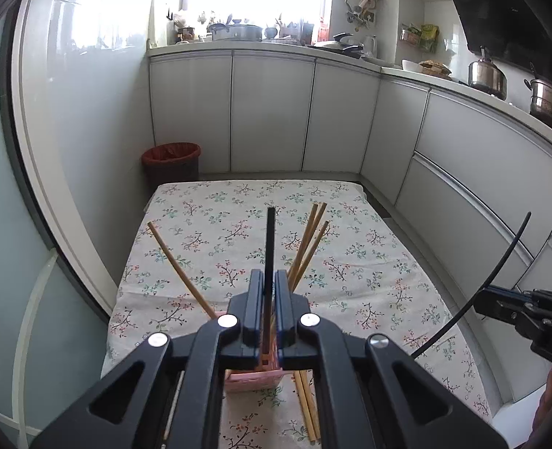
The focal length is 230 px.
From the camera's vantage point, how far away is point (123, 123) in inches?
23.41

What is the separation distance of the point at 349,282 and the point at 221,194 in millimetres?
373

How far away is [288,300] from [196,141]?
1099 millimetres

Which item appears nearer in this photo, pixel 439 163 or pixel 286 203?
pixel 286 203

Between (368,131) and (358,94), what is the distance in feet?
0.77

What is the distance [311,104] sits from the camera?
101.5cm

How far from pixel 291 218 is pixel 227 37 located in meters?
0.90

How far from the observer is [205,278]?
1.198ft

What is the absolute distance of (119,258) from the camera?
1.932ft

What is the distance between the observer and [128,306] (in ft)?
0.96

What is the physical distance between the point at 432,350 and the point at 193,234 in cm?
50.9

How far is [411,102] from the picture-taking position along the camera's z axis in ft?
2.63

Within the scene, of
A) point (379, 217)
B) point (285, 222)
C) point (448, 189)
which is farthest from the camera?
point (448, 189)

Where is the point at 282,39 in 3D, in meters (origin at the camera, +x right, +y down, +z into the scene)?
(0.056, -1.208, 1.103)

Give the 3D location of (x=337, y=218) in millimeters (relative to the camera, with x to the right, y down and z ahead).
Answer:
(149, -15, 536)

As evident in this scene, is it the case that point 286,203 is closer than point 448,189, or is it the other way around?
point 286,203

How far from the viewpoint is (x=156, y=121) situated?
2.951 ft

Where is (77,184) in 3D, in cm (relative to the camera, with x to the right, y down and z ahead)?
(-46.7, -9.3, 37.1)

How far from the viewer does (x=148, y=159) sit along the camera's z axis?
0.77 m

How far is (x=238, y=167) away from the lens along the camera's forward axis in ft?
3.79

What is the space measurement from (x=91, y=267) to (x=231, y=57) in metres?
0.97

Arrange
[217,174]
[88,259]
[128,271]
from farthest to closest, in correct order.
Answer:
[217,174], [128,271], [88,259]

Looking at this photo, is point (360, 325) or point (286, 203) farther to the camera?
point (286, 203)
